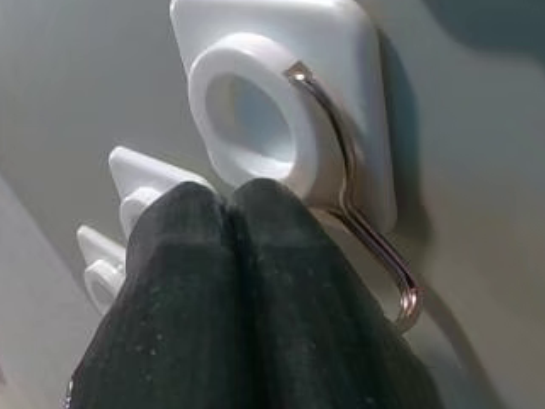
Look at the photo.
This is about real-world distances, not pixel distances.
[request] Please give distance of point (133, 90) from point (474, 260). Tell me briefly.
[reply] 3.3 inches
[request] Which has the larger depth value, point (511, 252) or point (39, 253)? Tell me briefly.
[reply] The farther one is point (39, 253).
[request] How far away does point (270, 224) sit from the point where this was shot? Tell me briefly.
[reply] 3.4 inches.
